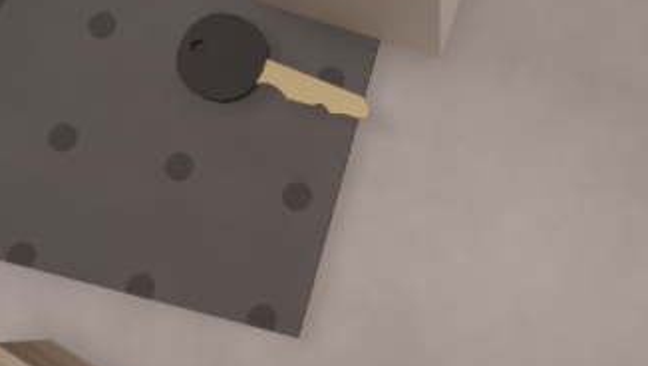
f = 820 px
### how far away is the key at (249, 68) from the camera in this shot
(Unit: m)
0.228 m

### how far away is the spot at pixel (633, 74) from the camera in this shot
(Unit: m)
0.219 m

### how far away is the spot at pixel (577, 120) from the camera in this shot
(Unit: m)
0.219 m

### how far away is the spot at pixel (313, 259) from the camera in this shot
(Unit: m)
0.220 m

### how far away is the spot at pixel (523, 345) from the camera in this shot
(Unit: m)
0.212 m

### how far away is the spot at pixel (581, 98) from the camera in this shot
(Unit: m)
0.220 m

